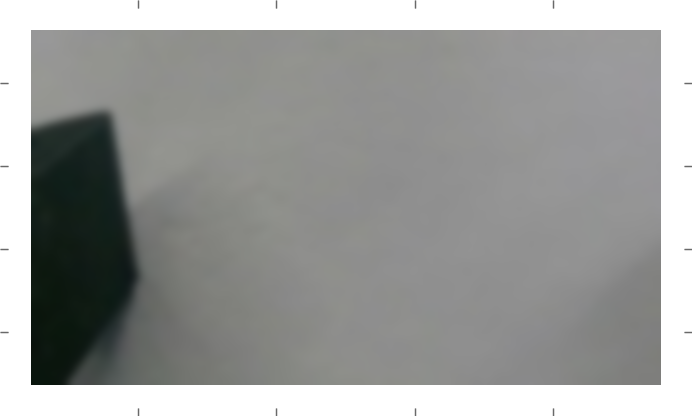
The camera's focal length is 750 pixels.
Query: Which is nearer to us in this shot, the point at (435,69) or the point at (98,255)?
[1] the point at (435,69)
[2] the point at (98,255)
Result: 2
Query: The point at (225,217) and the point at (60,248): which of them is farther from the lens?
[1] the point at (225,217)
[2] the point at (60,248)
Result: 1
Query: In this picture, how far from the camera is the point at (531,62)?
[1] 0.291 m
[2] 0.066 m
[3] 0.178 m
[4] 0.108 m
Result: 4
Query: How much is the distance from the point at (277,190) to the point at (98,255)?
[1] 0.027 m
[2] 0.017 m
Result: 1
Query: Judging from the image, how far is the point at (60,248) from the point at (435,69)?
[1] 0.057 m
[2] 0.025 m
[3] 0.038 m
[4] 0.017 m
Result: 1
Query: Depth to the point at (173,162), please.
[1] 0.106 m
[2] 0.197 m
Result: 1
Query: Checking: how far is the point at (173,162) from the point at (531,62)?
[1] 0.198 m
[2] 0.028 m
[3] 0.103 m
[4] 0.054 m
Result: 4
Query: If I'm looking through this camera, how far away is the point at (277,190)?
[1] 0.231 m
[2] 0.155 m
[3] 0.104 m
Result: 3
